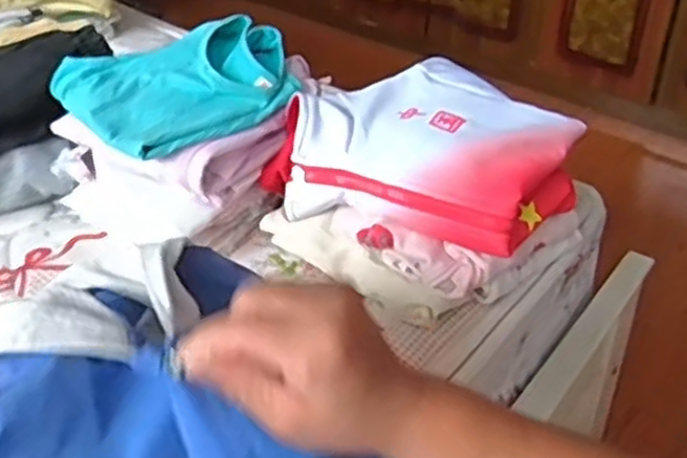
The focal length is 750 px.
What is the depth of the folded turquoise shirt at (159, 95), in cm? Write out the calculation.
Endpoints: (53, 97), (283, 37)
Actual size ≈ 23.0 cm
Size in pixels = sqrt((283 - 53)^2 + (97 - 37)^2) = 238 px
Distance = focal length * actual size / size in pixels = 750 * 23.0 / 238 = 72.5 cm
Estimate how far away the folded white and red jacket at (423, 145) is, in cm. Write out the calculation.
Endpoints: (283, 141), (573, 193)
Actual size ≈ 29.3 cm
Size in pixels = sqrt((573 - 283)^2 + (193 - 141)^2) = 295 px
Distance = focal length * actual size / size in pixels = 750 * 29.3 / 295 = 74.5 cm
